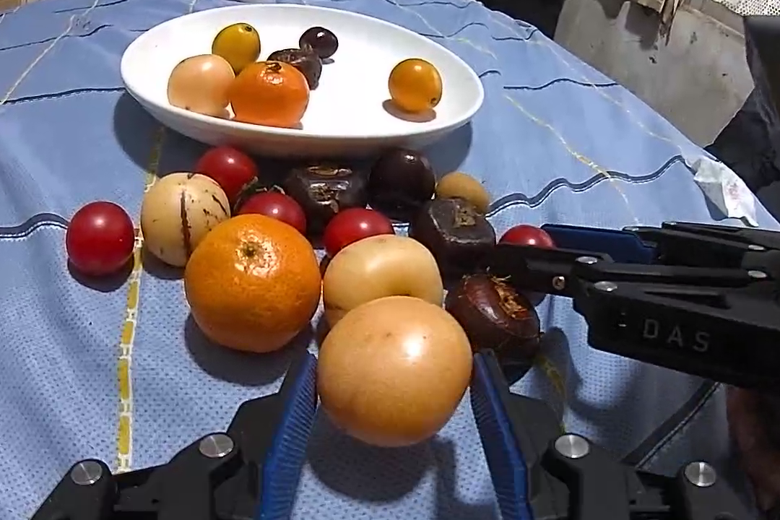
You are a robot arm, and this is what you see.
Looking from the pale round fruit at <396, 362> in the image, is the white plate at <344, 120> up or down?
Up
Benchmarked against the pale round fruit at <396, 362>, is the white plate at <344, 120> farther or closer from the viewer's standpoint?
Farther
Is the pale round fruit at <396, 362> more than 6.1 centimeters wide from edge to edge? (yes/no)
No
